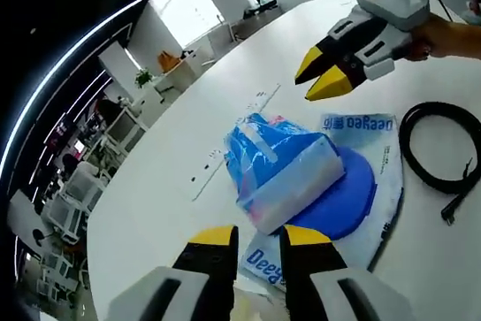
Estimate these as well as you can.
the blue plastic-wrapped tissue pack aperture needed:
8.3 cm
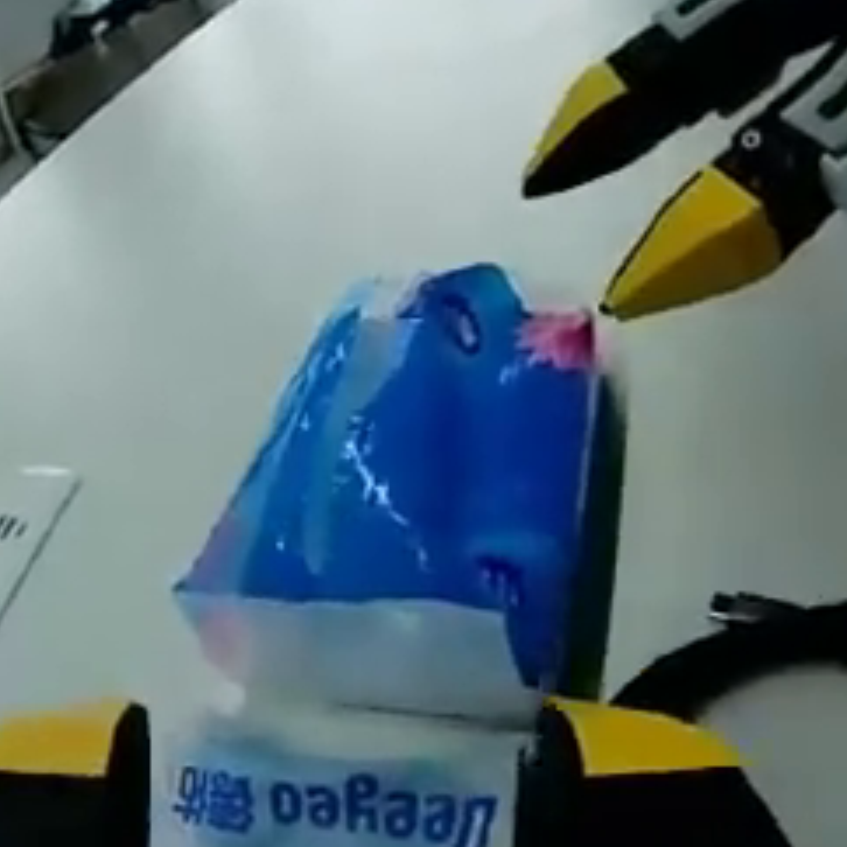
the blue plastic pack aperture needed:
8.6 cm
